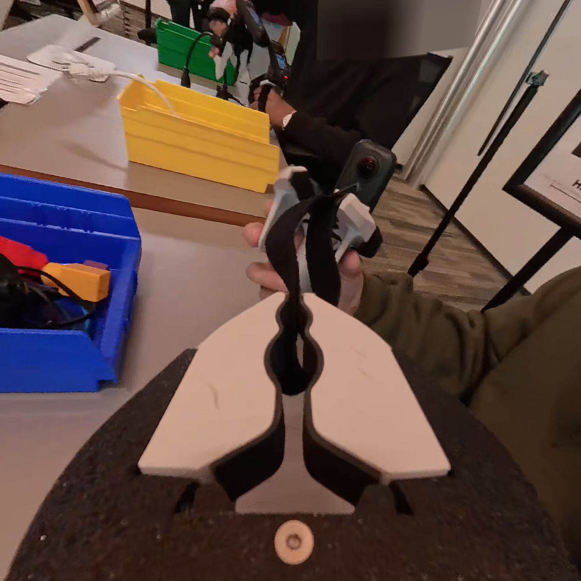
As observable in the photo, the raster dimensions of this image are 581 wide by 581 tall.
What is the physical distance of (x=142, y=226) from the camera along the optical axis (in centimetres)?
52.5

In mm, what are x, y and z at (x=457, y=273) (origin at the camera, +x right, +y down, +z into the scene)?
(1305, -117, 2496)

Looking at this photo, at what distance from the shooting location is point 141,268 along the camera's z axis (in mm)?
453

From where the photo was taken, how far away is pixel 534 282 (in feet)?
7.918

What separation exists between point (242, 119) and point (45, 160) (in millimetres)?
419

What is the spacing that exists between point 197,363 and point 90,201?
37.6cm

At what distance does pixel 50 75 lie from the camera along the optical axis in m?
0.836

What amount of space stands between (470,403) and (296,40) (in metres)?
3.842

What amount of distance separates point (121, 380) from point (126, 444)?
29.7 centimetres

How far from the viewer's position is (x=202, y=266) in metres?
0.493

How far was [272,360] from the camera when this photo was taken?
0.092m

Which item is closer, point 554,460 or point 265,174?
point 554,460

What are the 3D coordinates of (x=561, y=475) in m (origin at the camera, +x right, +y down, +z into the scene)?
(0.262, 0.180, 0.285)

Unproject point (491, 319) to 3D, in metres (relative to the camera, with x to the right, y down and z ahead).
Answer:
(0.246, 0.038, 0.382)

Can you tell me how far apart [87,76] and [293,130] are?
21.68 inches

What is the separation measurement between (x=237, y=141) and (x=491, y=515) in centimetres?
67.2

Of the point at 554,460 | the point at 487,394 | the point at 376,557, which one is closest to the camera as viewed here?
the point at 376,557

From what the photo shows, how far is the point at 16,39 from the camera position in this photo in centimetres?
95.0

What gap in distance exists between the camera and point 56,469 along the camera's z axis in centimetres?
24.7

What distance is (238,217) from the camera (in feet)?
2.047

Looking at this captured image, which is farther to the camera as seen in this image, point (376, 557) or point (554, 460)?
point (554, 460)

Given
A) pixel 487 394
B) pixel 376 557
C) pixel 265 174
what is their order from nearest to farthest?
pixel 376 557, pixel 487 394, pixel 265 174
